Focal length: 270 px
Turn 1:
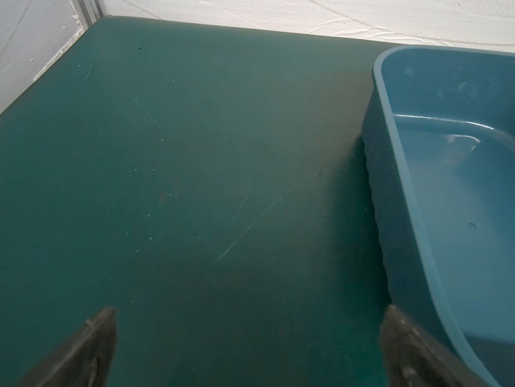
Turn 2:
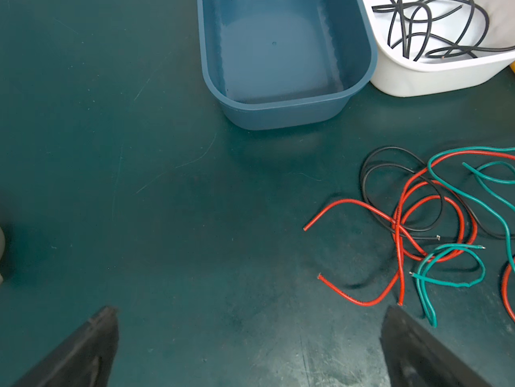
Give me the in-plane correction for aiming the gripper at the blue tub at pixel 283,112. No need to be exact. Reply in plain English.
To point right at the blue tub at pixel 283,112, I need to shift 4 cm right and 2 cm up.
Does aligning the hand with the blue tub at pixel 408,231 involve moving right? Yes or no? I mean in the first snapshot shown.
yes
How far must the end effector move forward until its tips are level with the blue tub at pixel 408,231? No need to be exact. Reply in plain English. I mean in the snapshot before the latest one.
The along-axis distance from the fingertips to the blue tub at pixel 408,231 works out to 4 cm.
